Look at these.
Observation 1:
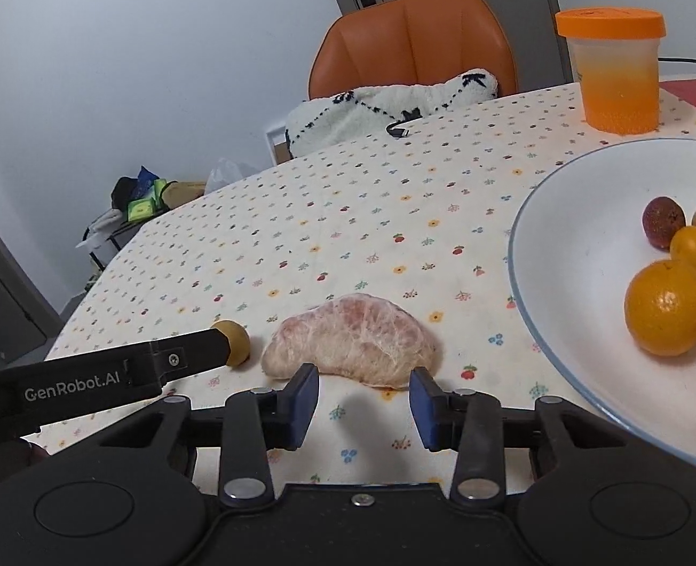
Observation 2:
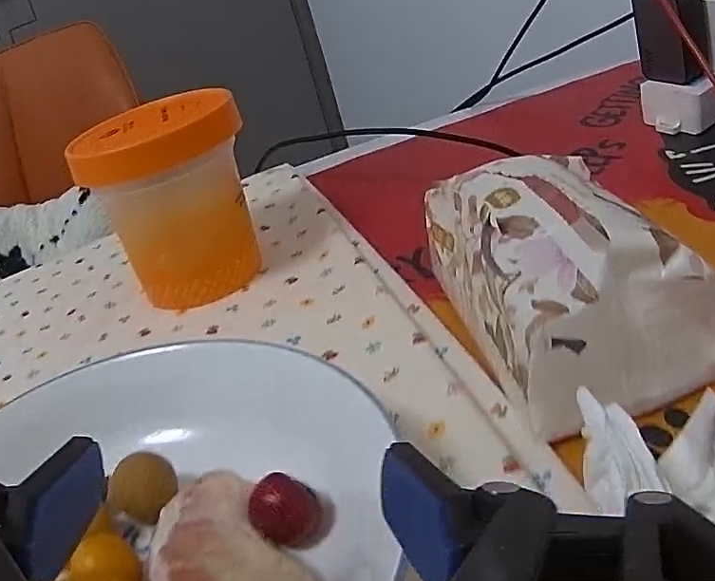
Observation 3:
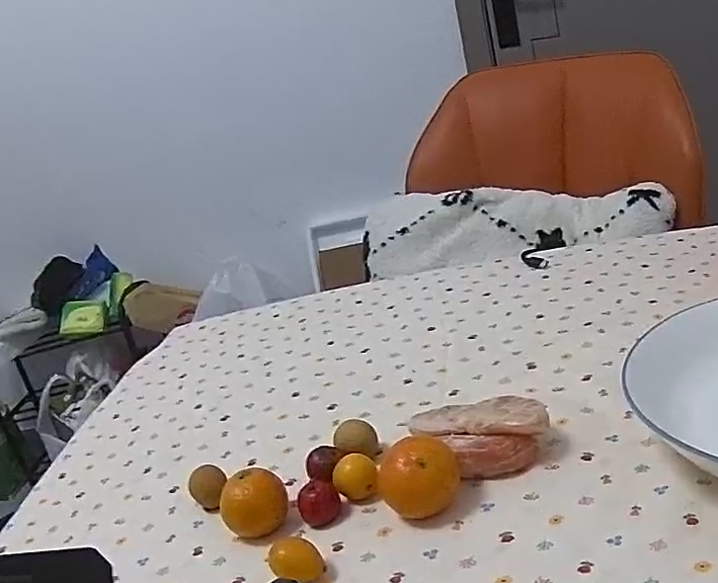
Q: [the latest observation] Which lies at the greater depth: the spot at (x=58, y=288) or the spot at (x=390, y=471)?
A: The spot at (x=58, y=288)
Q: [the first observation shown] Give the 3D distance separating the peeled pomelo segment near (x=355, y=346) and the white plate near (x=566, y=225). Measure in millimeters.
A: Approximately 118 millimeters
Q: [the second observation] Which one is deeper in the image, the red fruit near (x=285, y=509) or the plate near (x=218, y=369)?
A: The plate
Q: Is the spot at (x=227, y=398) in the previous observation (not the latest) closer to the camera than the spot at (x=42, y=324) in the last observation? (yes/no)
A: Yes
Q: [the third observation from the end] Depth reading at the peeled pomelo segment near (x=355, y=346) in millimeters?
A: Approximately 179 millimeters
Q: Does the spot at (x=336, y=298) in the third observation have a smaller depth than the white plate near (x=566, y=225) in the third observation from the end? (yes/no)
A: No
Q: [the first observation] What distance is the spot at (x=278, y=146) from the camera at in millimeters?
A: Approximately 1580 millimeters
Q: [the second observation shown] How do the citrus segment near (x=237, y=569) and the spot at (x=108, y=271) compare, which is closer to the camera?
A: The citrus segment near (x=237, y=569)
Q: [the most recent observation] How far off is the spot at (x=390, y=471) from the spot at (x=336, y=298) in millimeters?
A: Approximately 377 millimeters
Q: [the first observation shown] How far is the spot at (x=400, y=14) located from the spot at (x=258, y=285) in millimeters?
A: Approximately 777 millimeters
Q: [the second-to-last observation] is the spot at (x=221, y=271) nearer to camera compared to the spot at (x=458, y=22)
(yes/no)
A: Yes
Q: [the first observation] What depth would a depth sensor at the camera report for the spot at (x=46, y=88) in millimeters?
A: Approximately 1415 millimeters
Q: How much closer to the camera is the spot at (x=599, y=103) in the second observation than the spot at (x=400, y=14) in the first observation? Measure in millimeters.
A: 206 millimeters
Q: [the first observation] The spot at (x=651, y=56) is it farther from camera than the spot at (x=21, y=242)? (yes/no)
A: No
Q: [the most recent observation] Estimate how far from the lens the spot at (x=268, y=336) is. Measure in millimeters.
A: Approximately 674 millimeters
